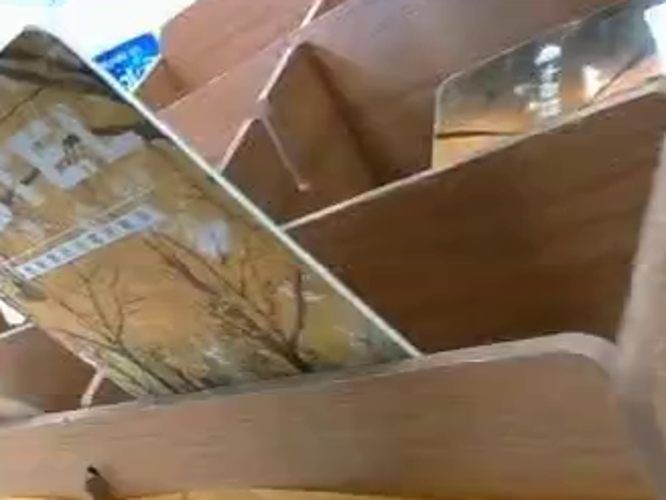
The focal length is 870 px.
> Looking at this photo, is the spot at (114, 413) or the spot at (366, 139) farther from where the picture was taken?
Looks like the spot at (366, 139).
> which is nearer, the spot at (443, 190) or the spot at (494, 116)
I'd say the spot at (443, 190).
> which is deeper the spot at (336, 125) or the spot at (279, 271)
The spot at (336, 125), I'd say.
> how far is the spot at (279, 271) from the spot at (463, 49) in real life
I'd say 11 centimetres.
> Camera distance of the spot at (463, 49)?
That's 19 centimetres.
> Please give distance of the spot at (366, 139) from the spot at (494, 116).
I get 4 centimetres.
